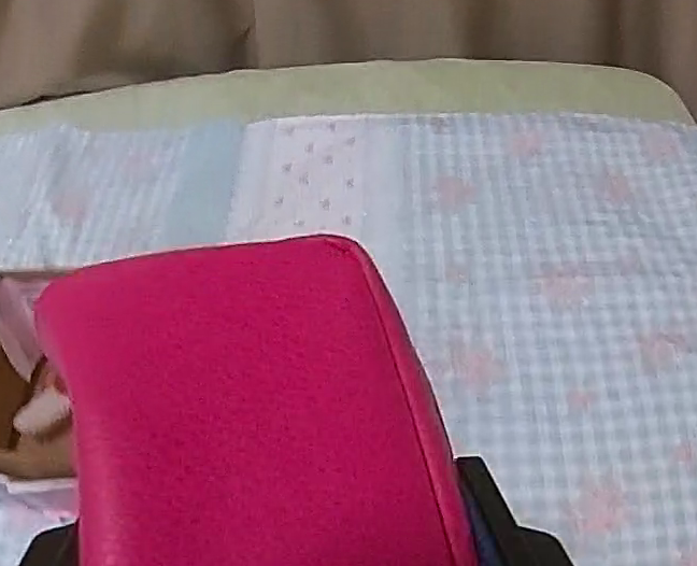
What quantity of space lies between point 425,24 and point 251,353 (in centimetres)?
81.3

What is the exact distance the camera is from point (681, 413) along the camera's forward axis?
1.388 ft

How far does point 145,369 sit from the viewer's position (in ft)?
0.303

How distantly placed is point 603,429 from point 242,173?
0.423m

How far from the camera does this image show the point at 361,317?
102 mm

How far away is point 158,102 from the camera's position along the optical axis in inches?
30.46

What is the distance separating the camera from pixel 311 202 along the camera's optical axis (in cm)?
60.5

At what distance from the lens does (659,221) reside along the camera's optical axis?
546 mm

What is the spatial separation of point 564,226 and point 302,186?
24.5 centimetres

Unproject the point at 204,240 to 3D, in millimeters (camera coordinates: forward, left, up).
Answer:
(601, 133, 40)

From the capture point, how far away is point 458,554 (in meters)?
0.083

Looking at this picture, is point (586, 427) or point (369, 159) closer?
point (586, 427)

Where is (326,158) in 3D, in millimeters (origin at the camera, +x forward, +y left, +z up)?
(645, 21, 123)

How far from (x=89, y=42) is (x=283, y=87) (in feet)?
0.935

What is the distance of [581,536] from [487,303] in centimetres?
19.5

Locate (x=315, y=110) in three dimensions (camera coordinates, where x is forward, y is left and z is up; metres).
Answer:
(0.713, 0.034, 0.191)

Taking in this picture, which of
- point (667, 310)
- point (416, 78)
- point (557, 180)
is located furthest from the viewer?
point (416, 78)

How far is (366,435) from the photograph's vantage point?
9.0 cm

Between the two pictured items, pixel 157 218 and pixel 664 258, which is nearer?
pixel 664 258

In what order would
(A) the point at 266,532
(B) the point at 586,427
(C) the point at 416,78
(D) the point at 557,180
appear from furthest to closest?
(C) the point at 416,78 > (D) the point at 557,180 > (B) the point at 586,427 > (A) the point at 266,532

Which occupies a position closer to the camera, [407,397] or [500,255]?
[407,397]

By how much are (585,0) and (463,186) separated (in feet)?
1.298

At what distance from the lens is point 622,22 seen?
79.0 centimetres
